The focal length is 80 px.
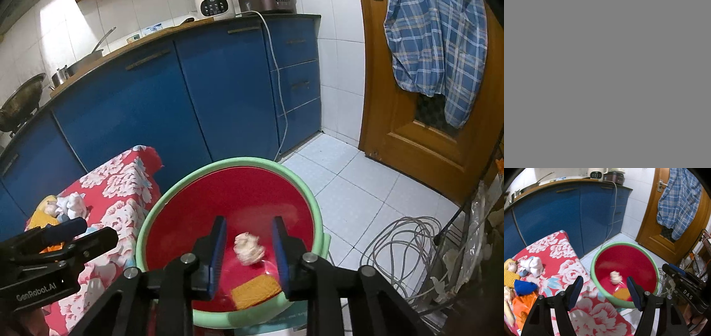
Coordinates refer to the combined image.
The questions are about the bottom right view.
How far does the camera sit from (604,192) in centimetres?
56.4

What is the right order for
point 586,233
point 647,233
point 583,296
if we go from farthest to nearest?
point 647,233 > point 586,233 > point 583,296

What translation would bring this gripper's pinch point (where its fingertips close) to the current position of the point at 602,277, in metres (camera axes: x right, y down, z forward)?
(-0.020, 0.082, 0.298)

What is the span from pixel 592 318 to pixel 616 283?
31.4 centimetres

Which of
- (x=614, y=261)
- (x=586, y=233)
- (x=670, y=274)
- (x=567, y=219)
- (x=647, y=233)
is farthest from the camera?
(x=647, y=233)

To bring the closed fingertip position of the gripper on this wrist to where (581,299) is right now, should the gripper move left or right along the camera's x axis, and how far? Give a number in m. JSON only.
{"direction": "left", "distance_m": 0.054}

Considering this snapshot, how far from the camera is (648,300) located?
61 millimetres

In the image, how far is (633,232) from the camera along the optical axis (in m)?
1.186

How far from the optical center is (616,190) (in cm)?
57.0

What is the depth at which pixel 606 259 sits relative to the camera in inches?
13.20

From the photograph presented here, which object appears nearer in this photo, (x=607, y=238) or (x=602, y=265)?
(x=602, y=265)

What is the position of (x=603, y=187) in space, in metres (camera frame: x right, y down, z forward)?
(-0.025, -0.600, 0.508)

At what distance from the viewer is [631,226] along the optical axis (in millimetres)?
1146

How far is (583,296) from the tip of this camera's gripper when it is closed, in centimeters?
8.0

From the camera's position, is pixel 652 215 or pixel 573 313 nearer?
pixel 573 313

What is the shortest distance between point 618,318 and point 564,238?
1.073ft

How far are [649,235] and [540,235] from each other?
1.200m

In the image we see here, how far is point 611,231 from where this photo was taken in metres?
1.066

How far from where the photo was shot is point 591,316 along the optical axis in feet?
0.431

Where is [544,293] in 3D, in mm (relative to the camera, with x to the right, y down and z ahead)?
(-158, 95, 142)

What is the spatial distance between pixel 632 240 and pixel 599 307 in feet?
4.085

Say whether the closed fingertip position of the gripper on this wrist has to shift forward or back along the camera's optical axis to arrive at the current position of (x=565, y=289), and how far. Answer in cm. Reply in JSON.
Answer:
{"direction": "forward", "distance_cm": 3.3}

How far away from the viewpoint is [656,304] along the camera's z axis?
58 millimetres

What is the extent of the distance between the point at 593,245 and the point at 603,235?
6.98 inches

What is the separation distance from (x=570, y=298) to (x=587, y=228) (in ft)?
2.340

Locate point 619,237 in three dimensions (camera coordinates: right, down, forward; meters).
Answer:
(0.212, -0.299, 1.241)
